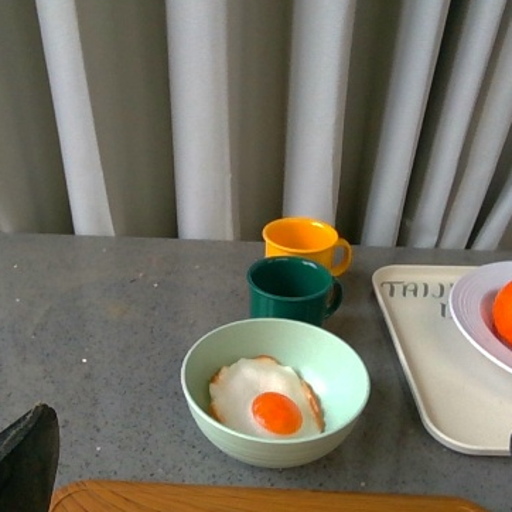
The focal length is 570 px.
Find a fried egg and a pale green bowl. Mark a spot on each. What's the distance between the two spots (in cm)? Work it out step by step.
Fried egg: at (260, 398), depth ≈ 41.5 cm
Pale green bowl: at (333, 368), depth ≈ 43.1 cm
Difference across the image ≈ 5.9 cm
Depth difference = 43.1 - 41.5 = 1.6 cm
Total distance = √(difference across the image² + depth difference²) = √(5.9² + 1.6²) = 6.1 cm
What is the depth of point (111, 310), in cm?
56.3
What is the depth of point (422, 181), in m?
0.66
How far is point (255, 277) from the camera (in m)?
0.50
